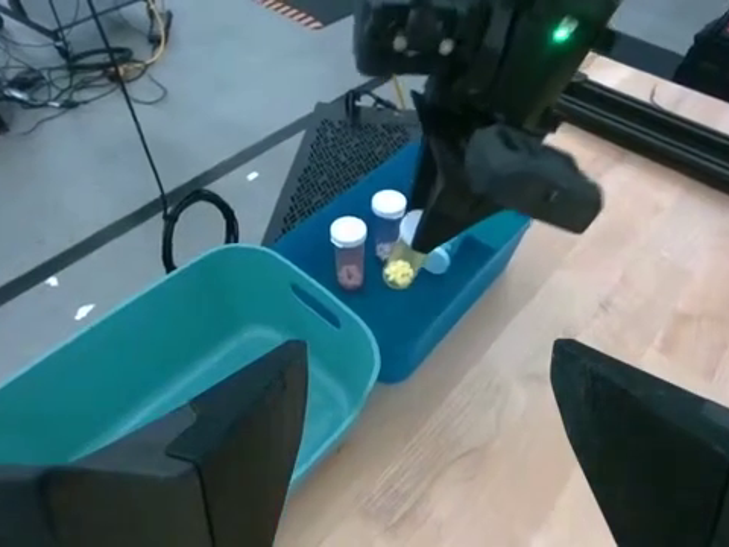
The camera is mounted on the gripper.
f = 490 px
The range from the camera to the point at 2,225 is 1648 millimetres.
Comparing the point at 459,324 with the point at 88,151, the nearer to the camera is the point at 459,324.
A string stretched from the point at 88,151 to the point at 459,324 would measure 1940 millimetres.
